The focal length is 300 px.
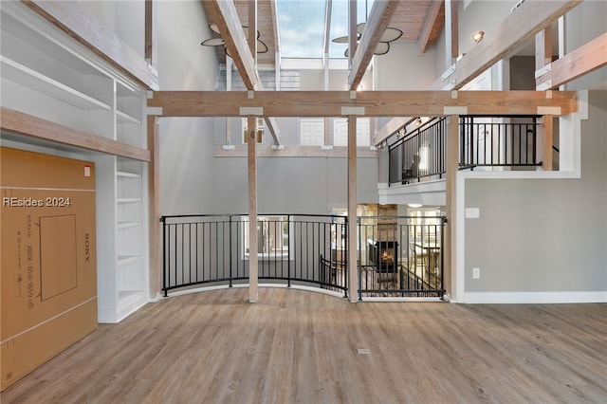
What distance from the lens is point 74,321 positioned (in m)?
2.92

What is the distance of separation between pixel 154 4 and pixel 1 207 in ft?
10.3

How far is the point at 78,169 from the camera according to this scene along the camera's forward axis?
9.91 feet

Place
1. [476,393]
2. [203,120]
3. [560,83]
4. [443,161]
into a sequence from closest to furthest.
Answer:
[476,393] → [560,83] → [443,161] → [203,120]

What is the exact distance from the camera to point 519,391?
7.13 feet

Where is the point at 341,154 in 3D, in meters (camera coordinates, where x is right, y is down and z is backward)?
(1.03, -1.28, -8.09)

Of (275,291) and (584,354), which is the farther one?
(275,291)

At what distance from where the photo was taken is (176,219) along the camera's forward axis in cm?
604

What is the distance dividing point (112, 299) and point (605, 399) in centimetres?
442

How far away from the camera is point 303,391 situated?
7.10 feet

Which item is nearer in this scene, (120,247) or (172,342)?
(172,342)

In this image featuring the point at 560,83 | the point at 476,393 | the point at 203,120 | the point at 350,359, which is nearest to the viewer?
the point at 476,393

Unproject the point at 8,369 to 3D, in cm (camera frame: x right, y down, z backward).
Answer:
(-217, 123, -222)

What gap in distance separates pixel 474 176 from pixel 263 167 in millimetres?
5331

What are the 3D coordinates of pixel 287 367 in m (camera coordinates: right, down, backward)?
(-0.13, 1.34, -2.46)

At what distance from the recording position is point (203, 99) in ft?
13.4

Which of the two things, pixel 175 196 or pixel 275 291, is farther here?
pixel 175 196

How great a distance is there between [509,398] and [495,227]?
2450mm

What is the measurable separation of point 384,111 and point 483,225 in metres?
2.00

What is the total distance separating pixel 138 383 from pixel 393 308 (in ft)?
9.22

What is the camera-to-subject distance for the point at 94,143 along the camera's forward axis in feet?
9.44

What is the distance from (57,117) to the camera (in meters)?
3.11

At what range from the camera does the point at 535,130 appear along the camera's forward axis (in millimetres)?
4406
